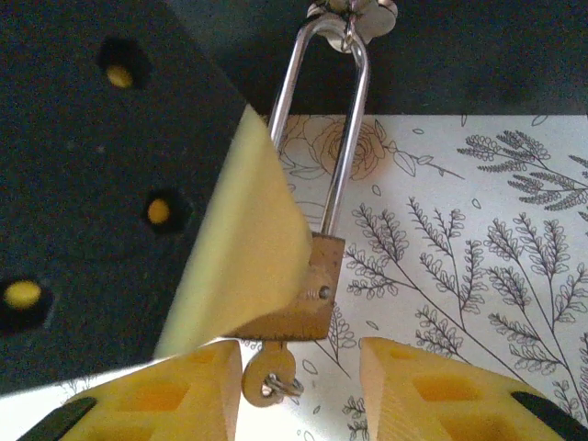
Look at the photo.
The surface at (573, 53) is at a depth of 11.3 centimetres.
From the look of it, the surface at (105, 401) is 6.3 centimetres from the camera.
From the look of it, the surface at (451, 328) is 12.7 centimetres from the camera.
The surface at (29, 413) appears at a camera distance of 13.5 centimetres.
From the camera's viewpoint, the farther of the surface at (310, 399) and the surface at (381, 414) is the surface at (310, 399).
From the look of it, the surface at (26, 410) is 13.5 centimetres from the camera.
The segment joining the surface at (26, 410) and the surface at (105, 401) has a length of 10.7 centimetres.
The surface at (573, 53) lies at a distance from the surface at (29, 413) of about 22.9 centimetres.
